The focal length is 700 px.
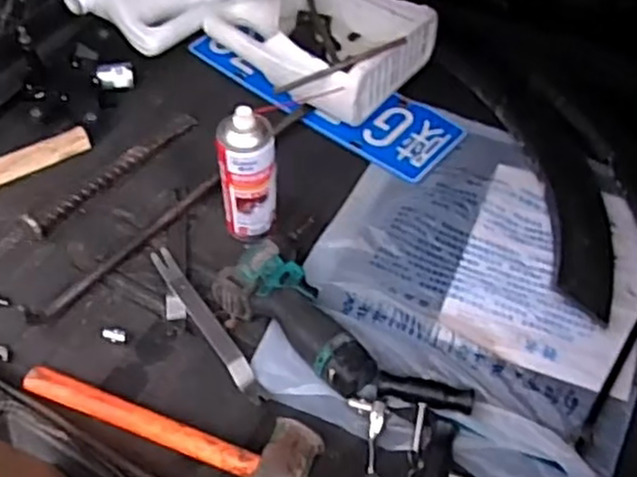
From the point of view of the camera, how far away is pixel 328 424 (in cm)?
73.3

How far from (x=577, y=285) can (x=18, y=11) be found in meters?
0.869

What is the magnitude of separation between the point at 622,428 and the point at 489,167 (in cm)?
38.0

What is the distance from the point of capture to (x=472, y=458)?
27.56 inches

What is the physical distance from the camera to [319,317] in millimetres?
767

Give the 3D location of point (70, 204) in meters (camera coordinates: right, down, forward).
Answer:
(-0.319, -0.044, 0.881)

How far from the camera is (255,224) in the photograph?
84.4 cm

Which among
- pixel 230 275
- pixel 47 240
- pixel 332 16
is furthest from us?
pixel 332 16

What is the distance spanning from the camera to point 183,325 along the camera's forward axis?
794 millimetres

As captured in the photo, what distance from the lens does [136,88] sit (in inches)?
40.95

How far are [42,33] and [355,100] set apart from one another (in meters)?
0.506

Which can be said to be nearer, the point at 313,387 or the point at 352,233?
the point at 313,387

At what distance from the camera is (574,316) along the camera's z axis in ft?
2.656

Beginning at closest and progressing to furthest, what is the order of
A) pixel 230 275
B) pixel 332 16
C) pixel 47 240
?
pixel 230 275 → pixel 47 240 → pixel 332 16

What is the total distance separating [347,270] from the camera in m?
0.852

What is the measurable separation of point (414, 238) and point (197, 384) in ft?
1.068

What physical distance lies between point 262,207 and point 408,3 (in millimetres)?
446

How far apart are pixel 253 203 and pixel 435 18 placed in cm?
41.0

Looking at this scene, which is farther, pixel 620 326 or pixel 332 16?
pixel 332 16

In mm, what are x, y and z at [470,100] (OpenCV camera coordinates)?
(220, -200, 1049)

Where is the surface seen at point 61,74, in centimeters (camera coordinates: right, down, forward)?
(-36.4, -23.1, 97.6)

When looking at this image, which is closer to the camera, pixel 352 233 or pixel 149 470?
pixel 149 470

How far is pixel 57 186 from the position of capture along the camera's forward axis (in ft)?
2.994
